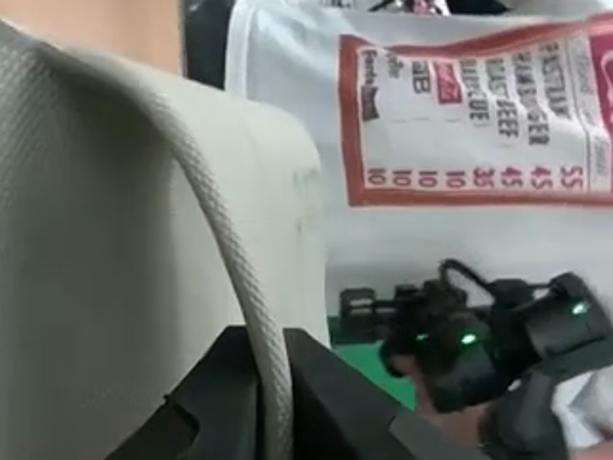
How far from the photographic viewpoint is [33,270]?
0.427 feet

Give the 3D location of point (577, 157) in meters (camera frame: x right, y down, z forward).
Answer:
(0.285, -0.077, 0.717)

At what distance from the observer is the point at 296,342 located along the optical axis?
98 mm

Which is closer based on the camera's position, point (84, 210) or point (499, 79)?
point (84, 210)

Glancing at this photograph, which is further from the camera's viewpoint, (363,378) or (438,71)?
(438,71)

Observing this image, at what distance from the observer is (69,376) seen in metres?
0.138

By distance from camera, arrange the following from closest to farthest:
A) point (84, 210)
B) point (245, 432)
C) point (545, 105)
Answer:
point (245, 432) → point (84, 210) → point (545, 105)

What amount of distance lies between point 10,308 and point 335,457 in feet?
0.287

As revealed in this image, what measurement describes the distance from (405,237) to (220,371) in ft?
2.242

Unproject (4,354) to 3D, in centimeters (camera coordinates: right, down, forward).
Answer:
(-6.4, 2.7, 12.3)

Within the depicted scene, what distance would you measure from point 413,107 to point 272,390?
27.15 inches

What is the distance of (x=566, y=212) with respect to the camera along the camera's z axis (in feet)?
2.405

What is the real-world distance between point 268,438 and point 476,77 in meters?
0.715

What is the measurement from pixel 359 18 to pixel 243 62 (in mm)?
149

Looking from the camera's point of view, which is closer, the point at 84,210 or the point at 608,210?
the point at 84,210

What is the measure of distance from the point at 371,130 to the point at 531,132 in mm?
171

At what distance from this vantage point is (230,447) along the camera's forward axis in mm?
63

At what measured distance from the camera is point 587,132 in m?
0.717

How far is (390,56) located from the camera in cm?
75.1

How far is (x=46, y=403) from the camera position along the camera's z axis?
13.2 centimetres

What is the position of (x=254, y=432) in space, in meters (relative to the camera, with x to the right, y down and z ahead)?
(-0.006, 0.024, 0.074)

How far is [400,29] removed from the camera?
76.0 centimetres

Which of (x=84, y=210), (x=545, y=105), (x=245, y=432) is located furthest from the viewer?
(x=545, y=105)
